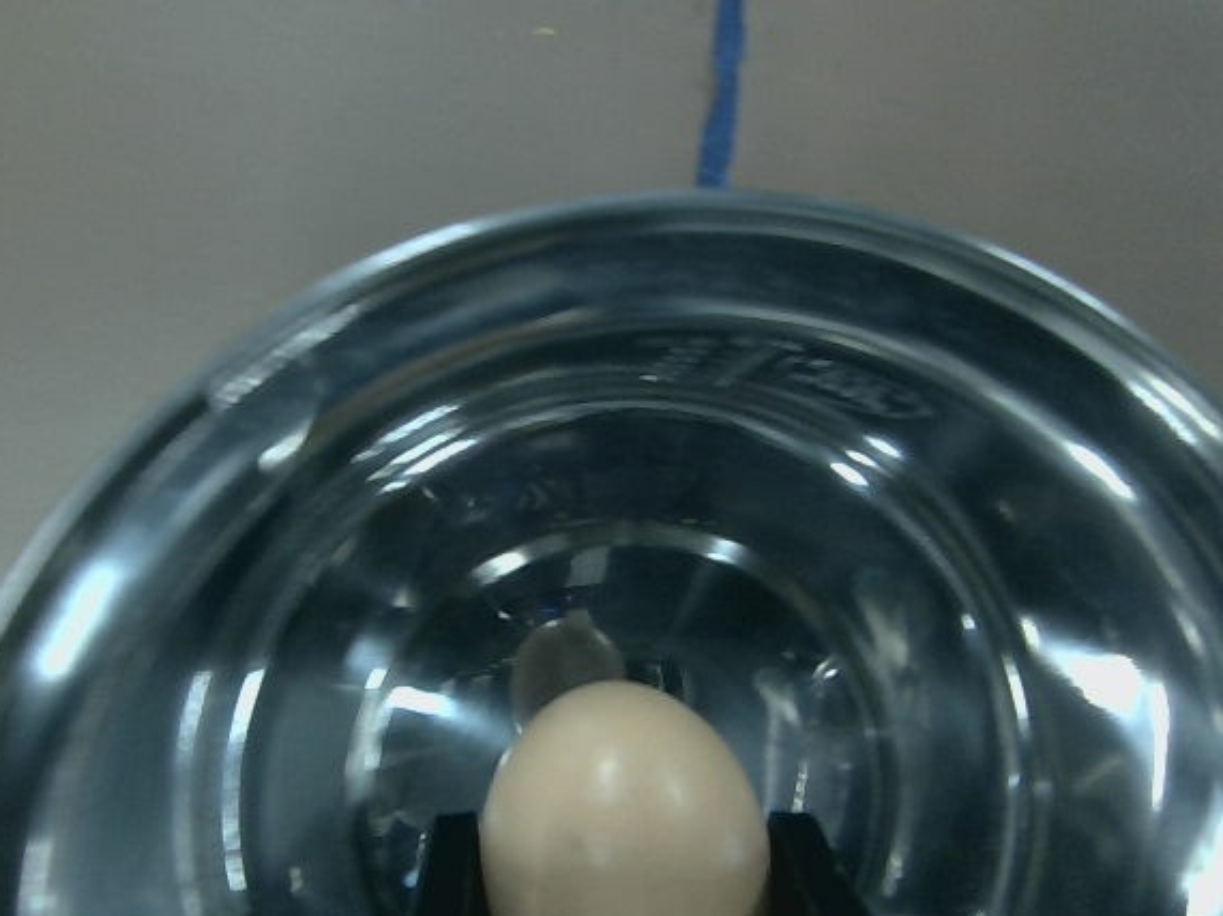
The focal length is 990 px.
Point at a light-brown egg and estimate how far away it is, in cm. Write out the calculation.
Pixel: (625, 841)
Edge pixels: (483, 854), (767, 854)
Size in pixels = 767 - 483 = 284 px
Physical size ~ 4.0 cm
Depth = focal length * physical size / size in pixels = 990 * 4.0 / 284 = 13.9 cm
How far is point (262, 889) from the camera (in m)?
0.221
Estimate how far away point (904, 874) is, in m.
0.242
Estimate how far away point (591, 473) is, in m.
0.238
